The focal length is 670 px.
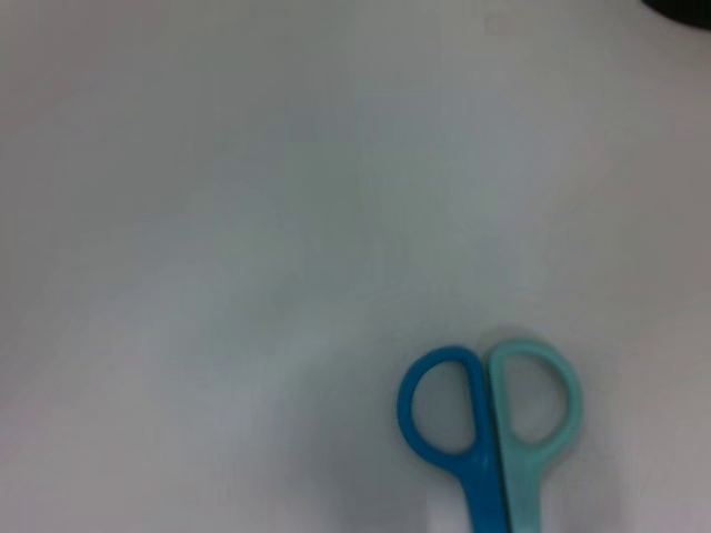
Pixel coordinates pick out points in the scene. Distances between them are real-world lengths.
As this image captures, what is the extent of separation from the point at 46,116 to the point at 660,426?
0.208 meters

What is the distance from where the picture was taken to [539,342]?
0.659 ft

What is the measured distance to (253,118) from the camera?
211 millimetres

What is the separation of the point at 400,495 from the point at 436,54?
0.135 m

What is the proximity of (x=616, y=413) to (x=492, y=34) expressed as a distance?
12.2 centimetres

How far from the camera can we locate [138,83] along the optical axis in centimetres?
21.3

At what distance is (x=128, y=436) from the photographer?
0.199 m

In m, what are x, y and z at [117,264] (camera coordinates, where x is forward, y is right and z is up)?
(0.206, -0.075, 0.001)

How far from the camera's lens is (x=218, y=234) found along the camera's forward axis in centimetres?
20.7

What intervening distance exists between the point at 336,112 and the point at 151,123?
0.189 feet

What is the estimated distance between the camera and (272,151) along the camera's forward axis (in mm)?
210

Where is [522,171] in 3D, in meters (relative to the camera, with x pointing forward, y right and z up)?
(0.208, 0.049, 0.030)

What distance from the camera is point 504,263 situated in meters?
0.204

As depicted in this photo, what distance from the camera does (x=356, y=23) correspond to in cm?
21.5

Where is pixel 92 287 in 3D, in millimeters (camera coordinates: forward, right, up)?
(205, -82, -6)

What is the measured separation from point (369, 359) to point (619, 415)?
74 mm

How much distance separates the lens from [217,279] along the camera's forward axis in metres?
0.205
